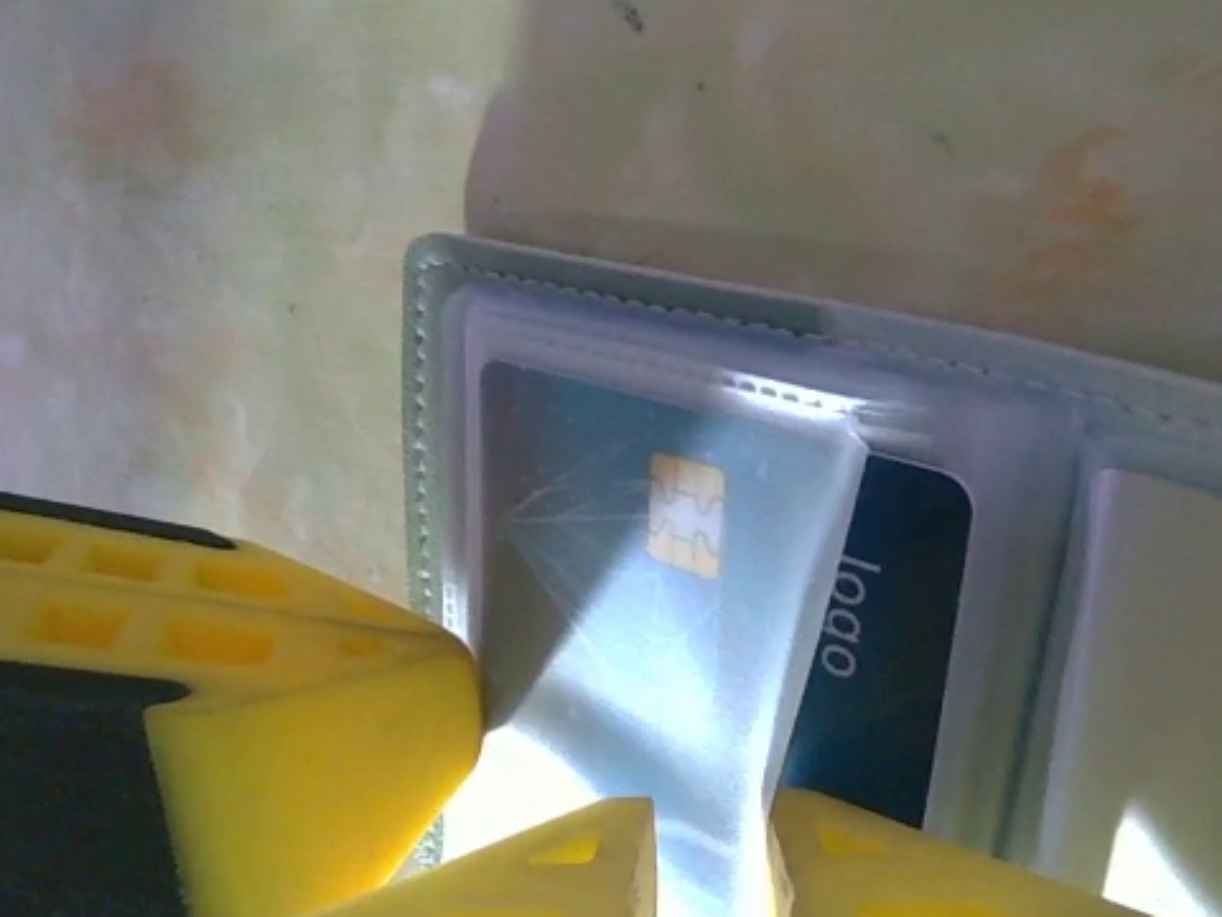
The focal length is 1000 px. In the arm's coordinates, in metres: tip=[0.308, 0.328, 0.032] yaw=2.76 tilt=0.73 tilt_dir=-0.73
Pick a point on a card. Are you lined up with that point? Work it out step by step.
Card: at (871, 704)
Going straight down, the gripper lands at: (740, 817)
Gap right in the picture ≈ 0.014 m
Gap up in the picture ≈ 0.016 m
Picture right, in the arm's axes = (cos(yaw), sin(yaw)) = (cos(2.76), sin(2.76)) = (-0.928, 0.372)
Picture up, in the arm's axes = (-sin(yaw), cos(yaw)) = (-0.372, -0.928)
Move = gap right · picture right + gap up · picture up = 0.014 · (-0.928, 0.372) + 0.016 · (-0.372, -0.928) = (-0.019, -0.010) m
Goal = tip + move = (0.308, 0.328) + (-0.019, -0.010) = (0.289, 0.318) m
Distance to move = √((-0.019)² + (-0.010)²) = 0.021 m
Lined up (within 0.02 m)? 0.021 ≥ 0.02, so no
